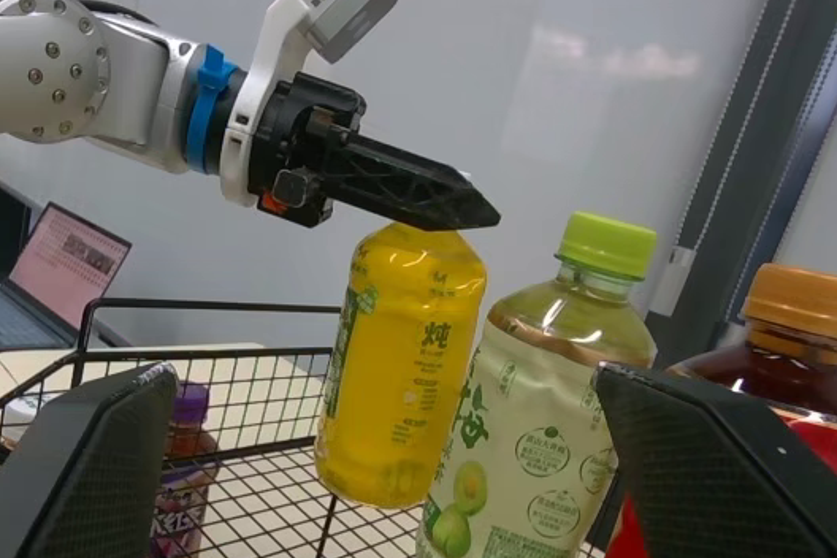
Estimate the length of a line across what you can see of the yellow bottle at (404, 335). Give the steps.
Physical span ≈ 12.0 cm
Opposite edges: (367, 504), (428, 231)
Span in pixels = √((428 - 367)² + (504 - 231)²) = 280 px
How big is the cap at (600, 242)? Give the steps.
Physical span ≈ 2.8 cm
Opposite edges: (564, 232), (650, 256)
Span in pixels = √((650 - 564)² + (256 - 232)²) = 89 px
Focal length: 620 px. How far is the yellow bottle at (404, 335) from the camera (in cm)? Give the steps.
Depth = focal length · physical span / span in pixels = 620 · 12.0 / 280 = 26.6 cm
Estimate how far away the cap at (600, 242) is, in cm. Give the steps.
Depth = focal length · physical span / span in pixels = 620 · 2.8 / 89 = 19.5 cm
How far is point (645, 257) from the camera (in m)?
0.20
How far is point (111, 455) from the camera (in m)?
0.07
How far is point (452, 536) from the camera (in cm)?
22.6
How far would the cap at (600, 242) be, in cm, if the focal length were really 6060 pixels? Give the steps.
Depth = focal length · physical span / span in pixels = 6060 · 2.8 / 89 = 190.7 cm
